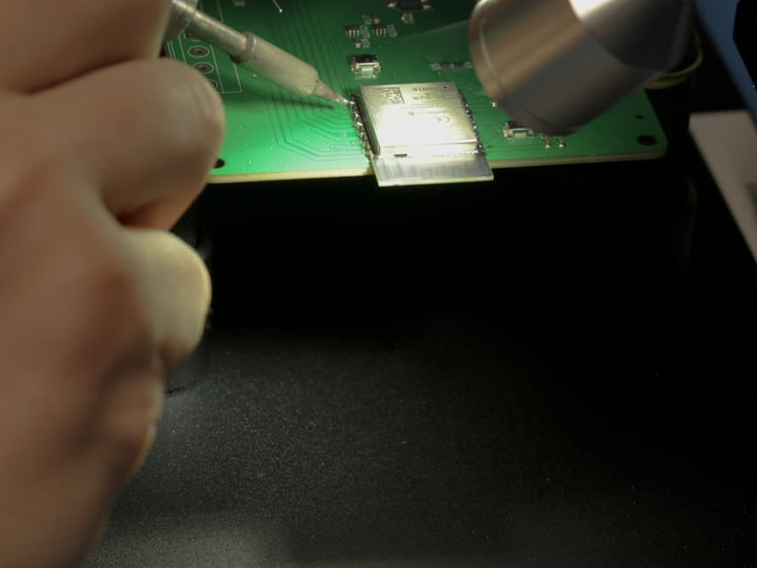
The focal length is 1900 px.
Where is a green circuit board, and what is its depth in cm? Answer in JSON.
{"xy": [377, 10], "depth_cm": 35.6}
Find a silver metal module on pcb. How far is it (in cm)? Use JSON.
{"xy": [420, 133], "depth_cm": 32.5}
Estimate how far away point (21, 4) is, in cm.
24.6
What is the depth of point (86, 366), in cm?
24.4
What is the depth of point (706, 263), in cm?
34.1
